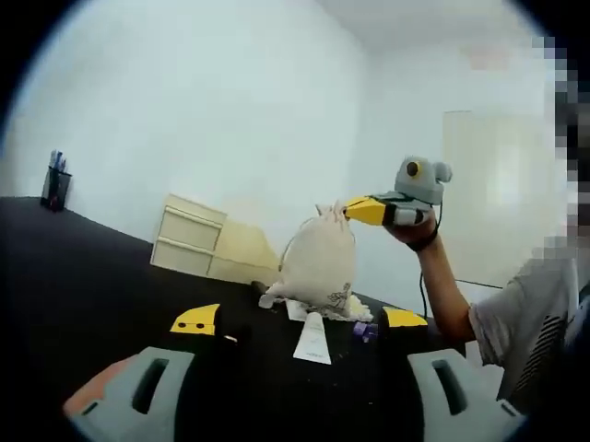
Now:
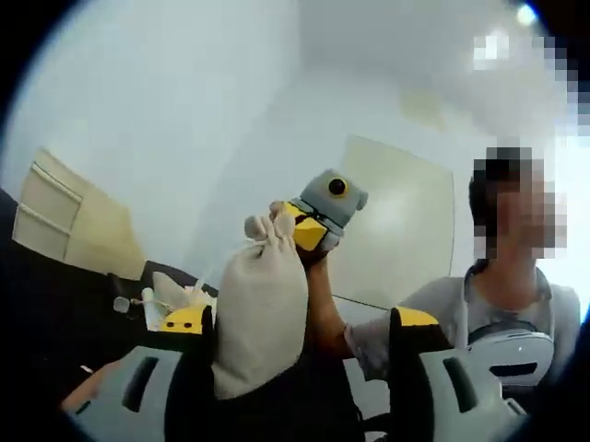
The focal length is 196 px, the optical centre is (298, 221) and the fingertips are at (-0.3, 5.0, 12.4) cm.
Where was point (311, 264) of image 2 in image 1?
[422, 247]
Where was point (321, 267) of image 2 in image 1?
[436, 249]
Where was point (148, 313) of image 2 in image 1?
[290, 307]
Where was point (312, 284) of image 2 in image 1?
[428, 265]
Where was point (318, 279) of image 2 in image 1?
[434, 261]
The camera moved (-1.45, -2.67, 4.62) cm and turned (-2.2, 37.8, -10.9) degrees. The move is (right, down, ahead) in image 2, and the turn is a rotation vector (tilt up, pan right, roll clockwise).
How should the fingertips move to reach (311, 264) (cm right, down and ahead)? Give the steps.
In image 1: (422, 247)
Lens distortion: too large to triangulate
Estimated depth ≈ 32.6 cm
Right of the camera ≈ 2.1 cm
Down from the camera ≈ 7.3 cm
Offset = (right, down, depth) − fingertips = (2.1, 7.3, 32.6) − (-0.3, 5.0, 12.4) = (2.4, 2.3, 20.2) cm
Between the fingers? no
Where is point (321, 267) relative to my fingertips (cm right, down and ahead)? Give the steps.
In image 1: (436, 249)
Lens distortion: too large to triangulate
Estimated depth ≈ 33.2 cm
Right of the camera ≈ 3.9 cm
Down from the camera ≈ 8.0 cm
Offset = (right, down, depth) − fingertips = (3.9, 8.0, 33.2) − (-0.3, 5.0, 12.4) = (4.2, 3.0, 20.8) cm
Between the fingers? no
